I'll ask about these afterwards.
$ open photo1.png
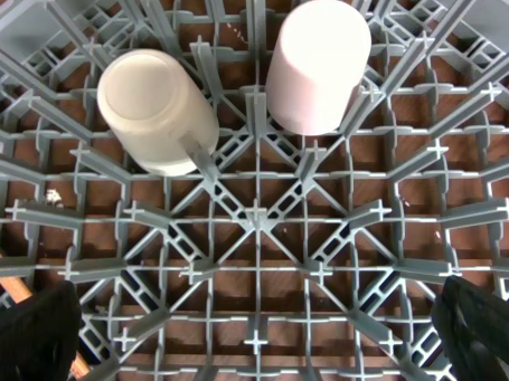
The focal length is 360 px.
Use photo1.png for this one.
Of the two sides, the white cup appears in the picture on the left.
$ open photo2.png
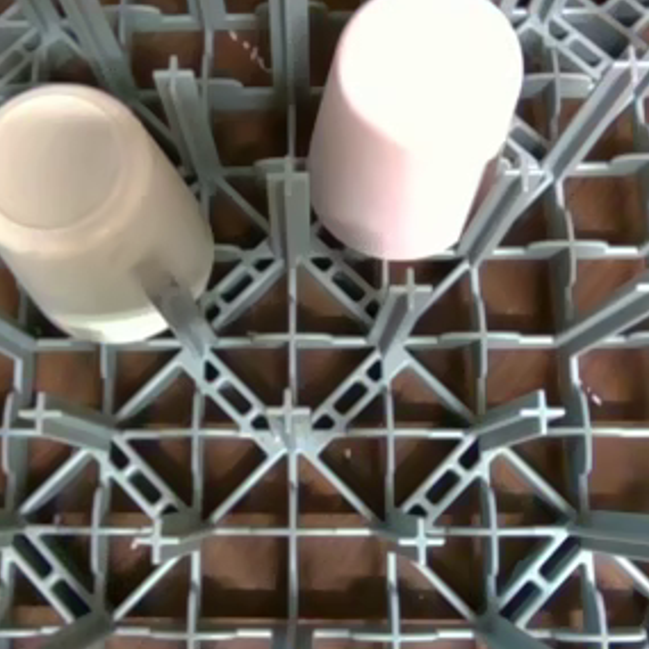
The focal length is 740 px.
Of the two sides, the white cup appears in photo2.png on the left.
